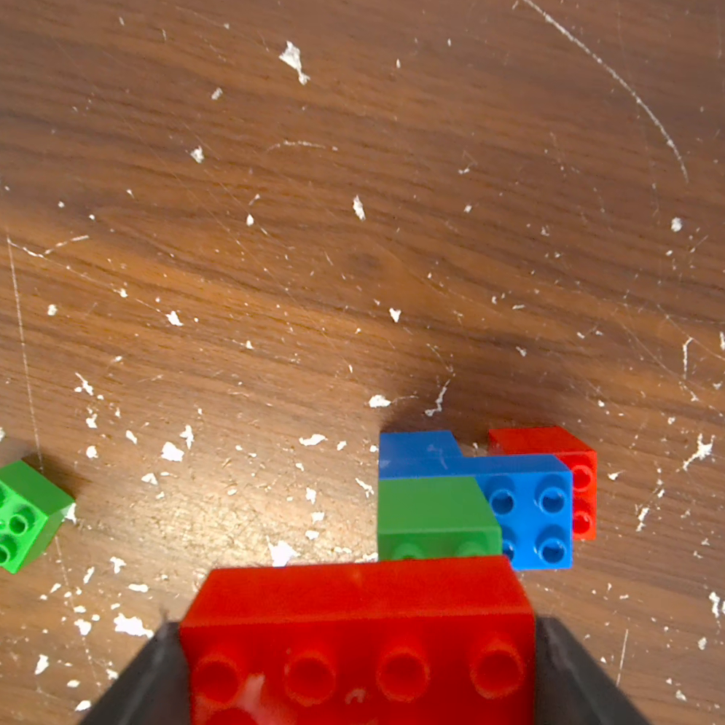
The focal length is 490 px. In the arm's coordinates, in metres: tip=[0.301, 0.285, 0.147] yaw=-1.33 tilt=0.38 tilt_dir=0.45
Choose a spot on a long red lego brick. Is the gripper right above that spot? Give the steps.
Long red lego brick: pixel (358, 669)
Where the gripper would land: (349, 654)
Gap right in the image ≈ 0.002 m
Gap up in the image ≈ 0.006 m, after correcting for the viewing angle (in raw pixels, the point is below the landing spot)
Image right, in the arm's axes = (cos(yaw), sin(yaw)) = (cos(-1.33), sin(-1.33)) = (0.238, -0.971)
Image up, in the arm's axes = (-sin(yaw), cos(yaw)) = (0.971, 0.238)
Move = gap right * image right + gap up * image up = 0.002 * (0.238, -0.971) + 0.006 * (0.971, 0.238) = (0.006, -0.001) m
Target = tip + move = (0.301, 0.285) + (0.006, -0.001) = (0.307, 0.284) m
Distance to move = sqrt(0.006^2 + (-0.001)^2) = 0.006 m
Lined up (within 0.02 m)? 0.006 < 0.02, so yes
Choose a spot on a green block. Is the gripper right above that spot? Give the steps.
Green block: pixel (19, 508)
Where the gripper would land: (349, 654)
Gap right in the image ≈ -0.152 m
Gap up in the image ≈ -0.016 m, after correcting for the viewing angle (in raw pixels, the point is above the landing spot)
Image right, in the arm's axes = (cos(yaw), sin(yaw)) = (cos(-1.33), sin(-1.33)) = (0.238, -0.971)
Image up, in the arm's axes = (-sin(yaw), cos(yaw)) = (0.971, 0.238)
Move = gap right * image right + gap up * image up = -0.152 * (0.238, -0.971) + (-0.016) * (0.971, 0.238) = (-0.052, 0.144) m
Target = tip + move = (0.301, 0.285) + (-0.052, 0.144) = (0.249, 0.429) m
Distance to move = sqrt((-0.052)^2 + 0.144^2) = 0.153 m
Lined up (within 0.02 m)? 0.153 >= 0.02, so no
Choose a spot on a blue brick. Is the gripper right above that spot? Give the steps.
Blue brick: pixel (524, 484)
Where the gripper would land: (349, 654)
Gap right in the image ≈ 0.050 m
Gap up in the image ≈ 0.012 m
Image right, in the arm's axes = (cos(yaw), sin(yaw)) = (cos(-1.33), sin(-1.33)) = (0.238, -0.971)
Image up, in the arm's axes = (-sin(yaw), cos(yaw)) = (0.971, 0.238)
Move = gap right * image right + gap up * image up = 0.050 * (0.238, -0.971) + 0.012 * (0.971, 0.238) = (0.024, -0.046) m
Target = tip + move = (0.301, 0.285) + (0.024, -0.046) = (0.325, 0.239) m
Distance to move = sqrt(0.024^2 + (-0.046)^2) = 0.052 m
Lined up (within 0.02 m)? 0.052 >= 0.02, so no
